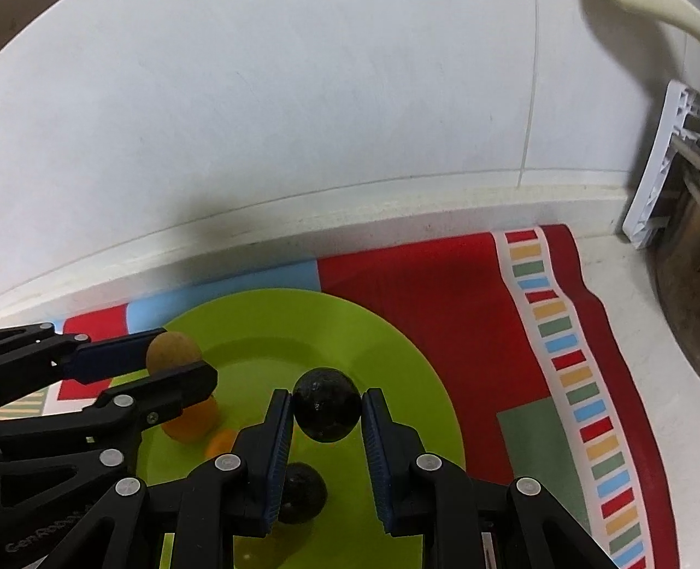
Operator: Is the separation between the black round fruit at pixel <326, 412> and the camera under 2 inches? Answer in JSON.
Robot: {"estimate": false}
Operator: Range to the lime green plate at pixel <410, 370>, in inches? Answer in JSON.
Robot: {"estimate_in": 6.6}
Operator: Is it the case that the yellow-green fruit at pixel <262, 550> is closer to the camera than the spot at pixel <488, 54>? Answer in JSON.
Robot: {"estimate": true}
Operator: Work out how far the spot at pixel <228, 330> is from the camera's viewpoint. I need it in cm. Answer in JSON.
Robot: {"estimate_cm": 20.1}
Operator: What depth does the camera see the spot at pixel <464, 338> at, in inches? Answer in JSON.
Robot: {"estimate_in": 7.7}
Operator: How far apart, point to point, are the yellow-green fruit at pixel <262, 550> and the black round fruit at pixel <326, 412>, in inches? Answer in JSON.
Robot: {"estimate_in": 2.9}
